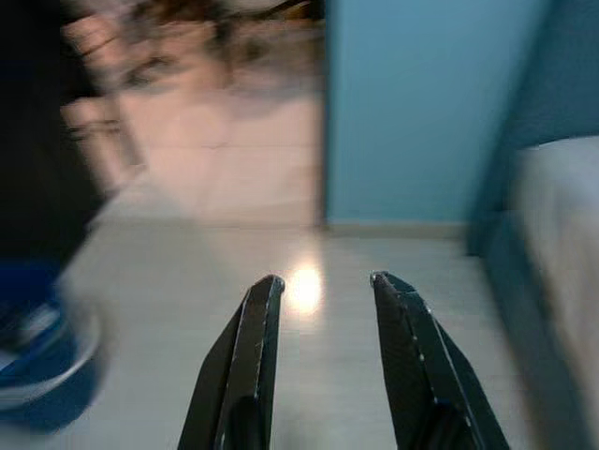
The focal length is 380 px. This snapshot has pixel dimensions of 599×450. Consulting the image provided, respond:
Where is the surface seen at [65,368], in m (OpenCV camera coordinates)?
(-0.469, 0.278, 0.747)

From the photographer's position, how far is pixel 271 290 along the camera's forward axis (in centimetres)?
9.6

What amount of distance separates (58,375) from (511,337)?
1001 mm

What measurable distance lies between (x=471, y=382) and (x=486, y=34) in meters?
0.937

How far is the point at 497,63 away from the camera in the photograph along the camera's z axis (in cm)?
84.0

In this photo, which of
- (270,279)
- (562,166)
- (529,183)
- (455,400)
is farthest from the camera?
(529,183)

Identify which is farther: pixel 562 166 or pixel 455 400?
pixel 562 166

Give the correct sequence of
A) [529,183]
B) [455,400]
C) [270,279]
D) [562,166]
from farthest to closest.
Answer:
[529,183] > [562,166] > [270,279] > [455,400]

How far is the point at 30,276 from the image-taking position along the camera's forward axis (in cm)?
80.9

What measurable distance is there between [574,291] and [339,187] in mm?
605

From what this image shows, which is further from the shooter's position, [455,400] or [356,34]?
[356,34]

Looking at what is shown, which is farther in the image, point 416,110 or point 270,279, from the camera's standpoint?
point 416,110

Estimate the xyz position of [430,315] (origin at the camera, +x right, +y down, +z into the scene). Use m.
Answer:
(0.028, 0.019, 0.083)

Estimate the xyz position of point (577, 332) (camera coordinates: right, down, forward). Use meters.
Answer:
(0.480, 0.182, 0.662)

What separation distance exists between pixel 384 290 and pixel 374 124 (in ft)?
2.965

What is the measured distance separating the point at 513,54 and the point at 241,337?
97.6cm

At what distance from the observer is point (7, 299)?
0.830 meters

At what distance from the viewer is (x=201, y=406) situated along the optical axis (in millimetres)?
67

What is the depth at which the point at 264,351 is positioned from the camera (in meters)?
0.077

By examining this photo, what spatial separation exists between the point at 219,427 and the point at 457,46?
94.1cm

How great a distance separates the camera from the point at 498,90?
87.3 centimetres

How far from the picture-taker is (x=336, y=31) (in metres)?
0.821

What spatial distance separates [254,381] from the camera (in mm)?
70
